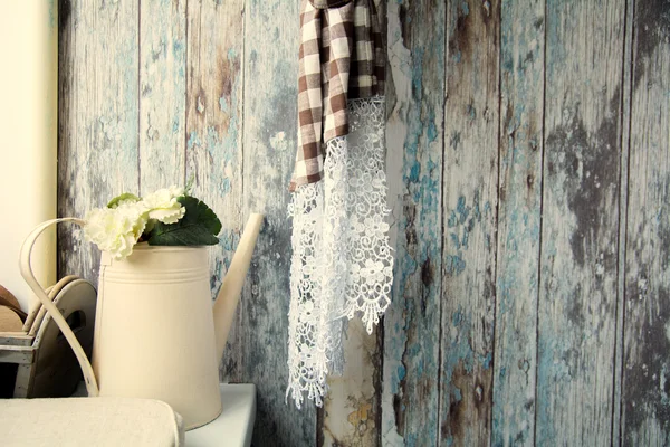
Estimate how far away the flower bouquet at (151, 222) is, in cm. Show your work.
Opposite edges: (83, 235), (217, 216)
Physical size ≈ 22.5 cm
Apparent size = √((217 − 83)² + (235 − 216)²) = 135 px
Focal length ≈ 450 px
Depth = focal length × physical size ÷ apparent size = 450 × 22.5 ÷ 135 = 75.0 cm
